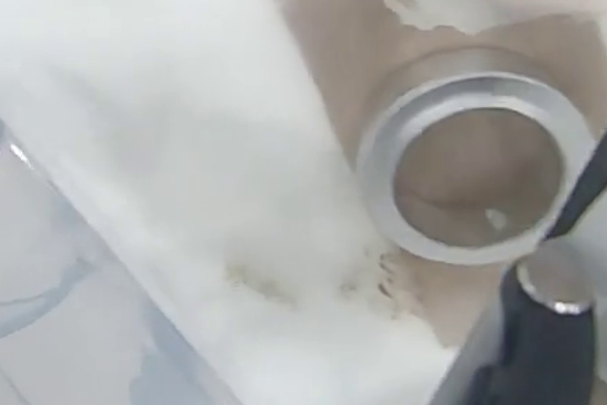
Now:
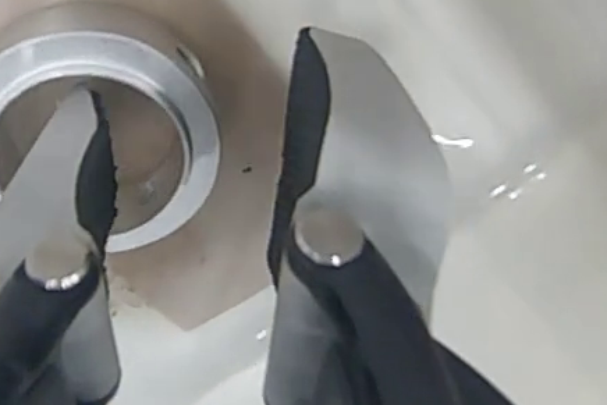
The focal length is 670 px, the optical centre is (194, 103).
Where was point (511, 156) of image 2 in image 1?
out of view
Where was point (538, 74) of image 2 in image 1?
out of view
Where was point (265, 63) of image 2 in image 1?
out of view
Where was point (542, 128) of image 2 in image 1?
out of view
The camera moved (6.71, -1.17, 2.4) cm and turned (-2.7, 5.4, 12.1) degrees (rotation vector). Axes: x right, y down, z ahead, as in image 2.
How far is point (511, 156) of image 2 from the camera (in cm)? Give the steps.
Match in image 1: out of view, so can't triangulate
Estimated depth ≈ 14.6 cm
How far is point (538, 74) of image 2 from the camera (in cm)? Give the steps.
Match in image 1: out of view, so can't triangulate
Estimated depth ≈ 13.5 cm
